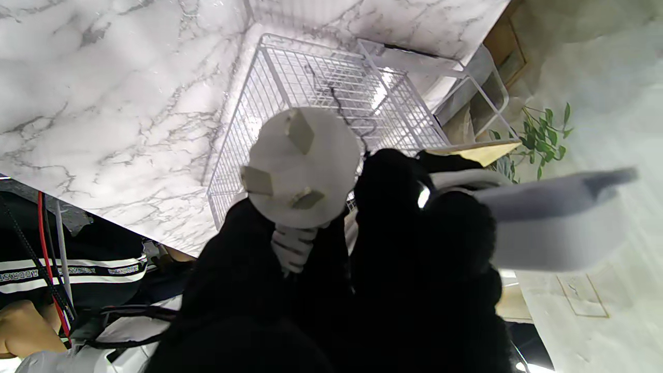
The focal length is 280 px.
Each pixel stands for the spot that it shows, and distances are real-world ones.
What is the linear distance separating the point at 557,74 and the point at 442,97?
249mm

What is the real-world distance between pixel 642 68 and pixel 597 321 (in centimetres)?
54.1

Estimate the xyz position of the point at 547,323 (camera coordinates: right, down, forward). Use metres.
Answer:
(0.625, 0.352, 0.787)

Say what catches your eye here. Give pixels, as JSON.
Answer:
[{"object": "white mesh drawer", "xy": [322, 94]}]

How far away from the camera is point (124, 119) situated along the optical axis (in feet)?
1.078

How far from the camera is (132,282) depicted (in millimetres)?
1095

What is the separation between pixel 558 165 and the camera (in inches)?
25.32

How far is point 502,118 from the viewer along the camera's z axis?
30.36 inches

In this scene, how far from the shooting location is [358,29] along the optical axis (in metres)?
0.349

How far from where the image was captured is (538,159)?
2.267 feet

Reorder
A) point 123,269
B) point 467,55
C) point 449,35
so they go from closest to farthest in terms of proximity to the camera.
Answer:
point 449,35 → point 467,55 → point 123,269

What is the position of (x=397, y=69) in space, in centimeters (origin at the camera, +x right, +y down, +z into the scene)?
(10.3, -18.4, 40.2)

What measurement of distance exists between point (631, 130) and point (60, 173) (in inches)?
35.28

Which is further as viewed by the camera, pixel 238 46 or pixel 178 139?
pixel 178 139

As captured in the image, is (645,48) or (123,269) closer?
(645,48)

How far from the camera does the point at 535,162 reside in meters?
0.700

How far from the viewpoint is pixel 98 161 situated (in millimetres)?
372

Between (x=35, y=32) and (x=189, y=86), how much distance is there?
0.422ft
